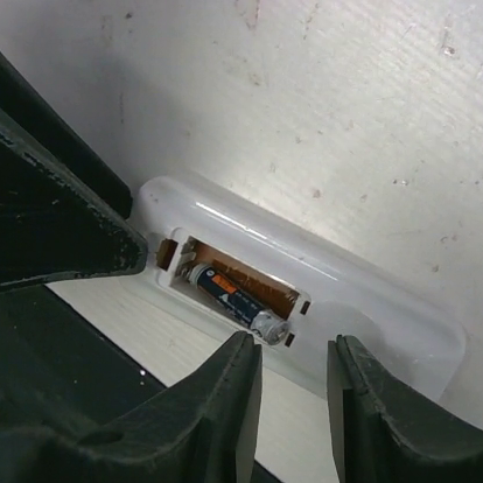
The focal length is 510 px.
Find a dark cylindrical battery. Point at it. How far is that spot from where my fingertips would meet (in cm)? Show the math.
Where the fingertips would meet: at (293, 341), depth ≈ 14.9 cm
Dark cylindrical battery: at (253, 315), depth ≈ 17.9 cm
Forward = object depth - fingertip depth = 17.9 - 14.9 = 3.0 cm
Right of the fingertips ≈ -1.4 cm
Down from the fingertips ≈ -0.5 cm
Total distance = √(forward² + right² + down²) = √(3.0² + (-1.4)² + (-0.5)²) = 3.3 cm
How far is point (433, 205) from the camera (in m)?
0.180
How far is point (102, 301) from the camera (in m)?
0.222
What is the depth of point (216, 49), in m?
0.188
